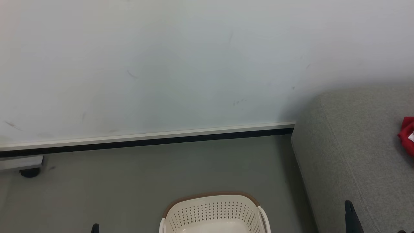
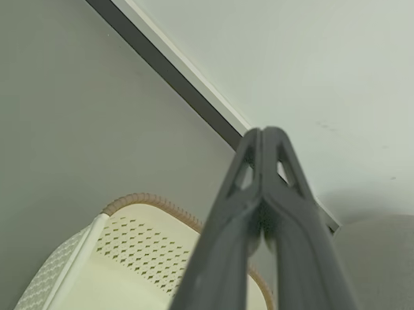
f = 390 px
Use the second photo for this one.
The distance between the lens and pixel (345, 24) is 0.547 m.
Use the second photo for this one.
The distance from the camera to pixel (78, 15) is 0.615 m.
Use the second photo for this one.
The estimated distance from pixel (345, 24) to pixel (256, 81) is 0.186 m.
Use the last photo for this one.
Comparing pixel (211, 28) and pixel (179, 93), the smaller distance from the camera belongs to pixel (211, 28).
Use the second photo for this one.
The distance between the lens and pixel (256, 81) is 0.670 m.
